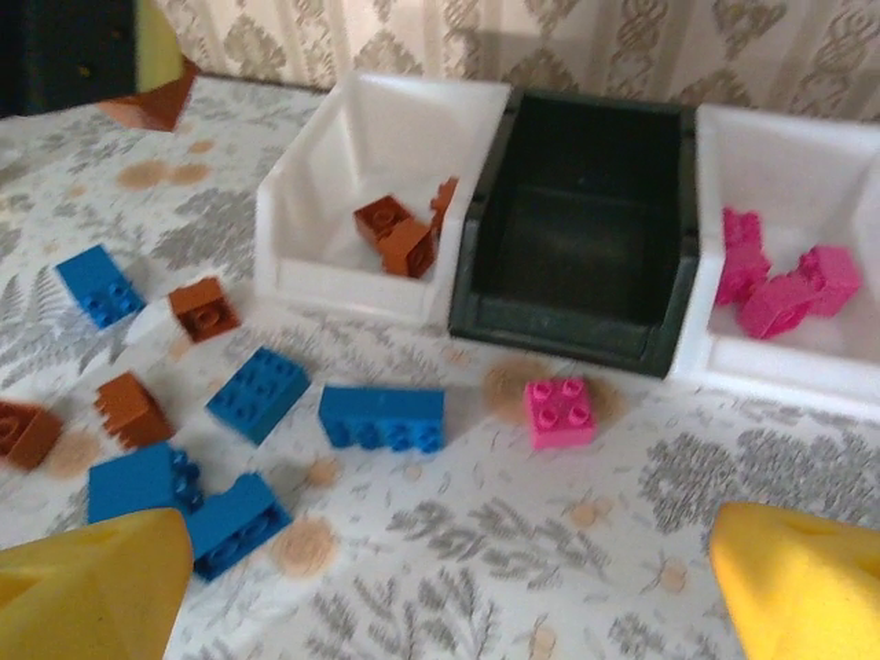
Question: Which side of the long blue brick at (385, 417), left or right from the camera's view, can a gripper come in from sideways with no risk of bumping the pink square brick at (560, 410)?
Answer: left

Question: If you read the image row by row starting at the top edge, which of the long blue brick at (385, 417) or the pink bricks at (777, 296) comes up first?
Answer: the pink bricks

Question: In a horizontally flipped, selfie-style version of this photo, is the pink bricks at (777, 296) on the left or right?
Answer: left

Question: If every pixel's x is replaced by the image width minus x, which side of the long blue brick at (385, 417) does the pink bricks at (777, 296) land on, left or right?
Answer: left

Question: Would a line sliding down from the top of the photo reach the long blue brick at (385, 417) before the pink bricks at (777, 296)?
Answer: no

